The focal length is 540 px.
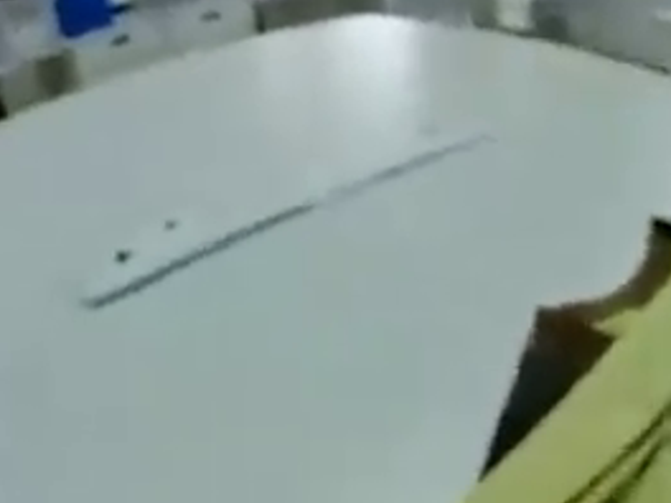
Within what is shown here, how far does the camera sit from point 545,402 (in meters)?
0.16

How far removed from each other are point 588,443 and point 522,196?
0.18 metres

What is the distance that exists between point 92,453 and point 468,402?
0.13 meters

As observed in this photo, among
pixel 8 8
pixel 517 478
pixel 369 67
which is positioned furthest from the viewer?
pixel 8 8

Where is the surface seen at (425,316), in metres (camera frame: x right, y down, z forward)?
(0.035, 0.025, 0.207)

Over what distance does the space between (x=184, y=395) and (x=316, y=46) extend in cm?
65.5

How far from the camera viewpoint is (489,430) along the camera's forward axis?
0.16m

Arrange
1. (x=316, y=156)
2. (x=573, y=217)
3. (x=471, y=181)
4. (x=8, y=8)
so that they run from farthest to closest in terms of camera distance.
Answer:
(x=8, y=8)
(x=316, y=156)
(x=471, y=181)
(x=573, y=217)

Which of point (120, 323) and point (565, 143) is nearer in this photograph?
point (120, 323)

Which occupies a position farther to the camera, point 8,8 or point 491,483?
point 8,8

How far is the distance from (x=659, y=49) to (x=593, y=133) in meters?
4.36

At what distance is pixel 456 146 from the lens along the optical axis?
36.1 centimetres

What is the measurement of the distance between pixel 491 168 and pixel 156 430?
0.817ft

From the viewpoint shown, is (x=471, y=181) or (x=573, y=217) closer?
(x=573, y=217)

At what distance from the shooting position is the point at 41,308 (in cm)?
23.8

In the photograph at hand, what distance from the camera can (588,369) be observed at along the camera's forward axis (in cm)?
16.6

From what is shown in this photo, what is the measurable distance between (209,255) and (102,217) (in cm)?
10.2

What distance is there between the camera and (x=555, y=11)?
3.11 meters

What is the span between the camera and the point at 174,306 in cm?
22.7

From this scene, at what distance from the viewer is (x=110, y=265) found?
0.857 feet

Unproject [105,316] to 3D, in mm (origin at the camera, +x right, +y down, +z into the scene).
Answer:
(-103, 26, 226)

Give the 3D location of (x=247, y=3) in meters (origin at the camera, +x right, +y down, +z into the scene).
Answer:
(-0.383, -1.115, 2.206)

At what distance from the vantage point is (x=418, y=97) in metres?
0.47
